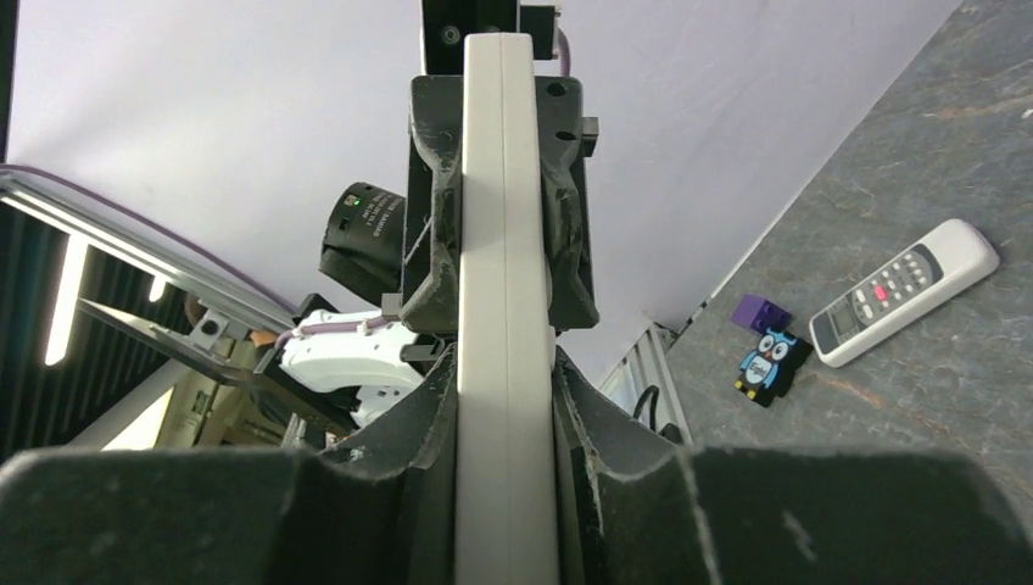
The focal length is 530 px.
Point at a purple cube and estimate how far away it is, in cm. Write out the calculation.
Location: (758, 316)
Opposite edges: (738, 305), (784, 328)
Size in the image = sqrt((784 - 738)**2 + (328 - 305)**2) = 51 px
Actual size ~ 4.7 cm
Distance from the camera = focal length * actual size / size in the image = 530 * 4.7 / 51 = 48.8 cm
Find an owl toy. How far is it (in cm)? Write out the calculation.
Location: (769, 365)
Opposite edges: (750, 399), (789, 334)
Size in the image = sqrt((789 - 750)**2 + (399 - 334)**2) = 76 px
Actual size ~ 6.8 cm
Distance from the camera = focal length * actual size / size in the image = 530 * 6.8 / 76 = 47.4 cm
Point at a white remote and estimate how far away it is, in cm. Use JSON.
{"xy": [941, 265], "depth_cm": 36.4}
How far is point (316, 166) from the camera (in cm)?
71.0
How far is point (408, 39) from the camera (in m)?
0.630
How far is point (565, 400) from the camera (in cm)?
10.2
